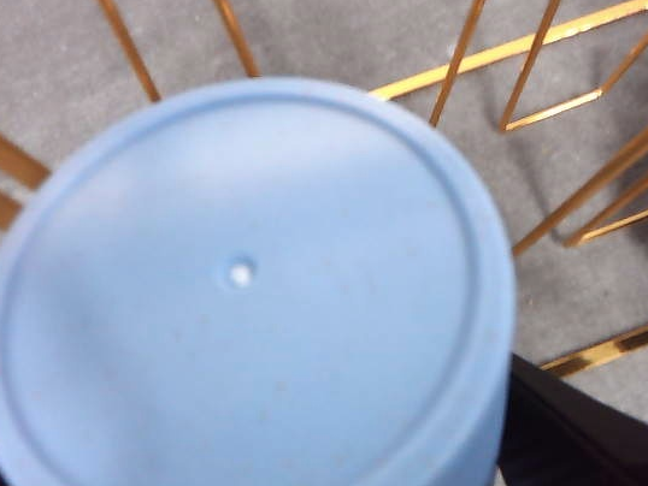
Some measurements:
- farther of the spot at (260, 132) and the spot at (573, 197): spot at (573, 197)
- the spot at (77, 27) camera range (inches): 10.3
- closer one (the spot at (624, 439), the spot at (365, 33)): spot at (624, 439)
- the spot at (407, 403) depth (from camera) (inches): 2.4
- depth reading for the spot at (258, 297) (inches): 2.7
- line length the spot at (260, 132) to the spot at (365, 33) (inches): 7.3
